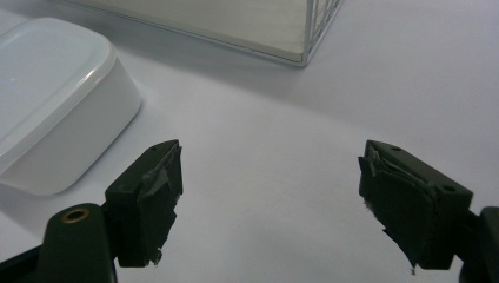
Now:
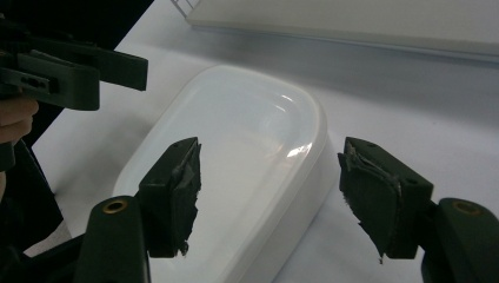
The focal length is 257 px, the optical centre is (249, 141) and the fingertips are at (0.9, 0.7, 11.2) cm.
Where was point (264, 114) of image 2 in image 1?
[69, 50]
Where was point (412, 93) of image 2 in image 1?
[198, 64]
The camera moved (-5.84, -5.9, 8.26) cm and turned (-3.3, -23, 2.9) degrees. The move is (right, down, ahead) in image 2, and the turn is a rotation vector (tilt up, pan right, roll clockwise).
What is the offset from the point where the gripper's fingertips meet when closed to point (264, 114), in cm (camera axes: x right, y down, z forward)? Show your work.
Same point in image 1: (69, 50)
Lens distortion: small
Corrected for the turn = (69, 50) rotated by (3.3, 23, -2.9) degrees = (189, 55)
Shift in x = 189 - 264 = -75 px
Pixels from centre = 189 - 249 = -60 px
Depth = (focal length * move right - pixels from centre * move ahead) / shift = (257 * (-5.84) - (-60) * 8.26) / (-75) = (-1500.88 - (-495.6)) / (-75) = -1005.28 / (-75) = 13.4 cm
Right of the camera = (x - centre x) * depth / focal length = (264 - 249) * 13.4 / 257 = 0.8 cm
Down from the camera = (y - centre y) * depth / focal length = (114 - 141) * 13.4 / 257 = -1.4 cm
From the fingertips = (right, down, depth) - fingertips = (0.8, -1.4, 13.4) - (0.9, 0.7, 11.2) = (-0.1, -2.1, 2.2) cm
Between the fingers? no
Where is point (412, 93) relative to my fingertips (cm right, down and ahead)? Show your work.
Same point in image 1: (198, 64)
Lens distortion: small
Corrected for the turn = (198, 64) rotated by (3.3, 23, -2.9) degrees = (298, 48)
Shift in x = 298 - 412 = -114 px
Pixels from centre = 298 - 249 = 49 px
Depth = (focal length * move right - pixels from centre * move ahead) / shift = (257 * (-5.84) - 49 * 8.26) / (-114) = (-1500.88 - 404.74) / (-114) = -1905.62 / (-114) = 16.7 cm
Right of the camera = (x - centre x) * depth / focal length = (412 - 249) * 16.7 / 257 = 10.6 cm
Down from the camera = (y - centre y) * depth / focal length = (93 - 141) * 16.7 / 257 = -3.1 cm
From the fingertips = (right, down, depth) - fingertips = (10.6, -3.1, 16.7) - (0.9, 0.7, 11.2) = (9.7, -3.8, 5.5) cm
Between the fingers? no
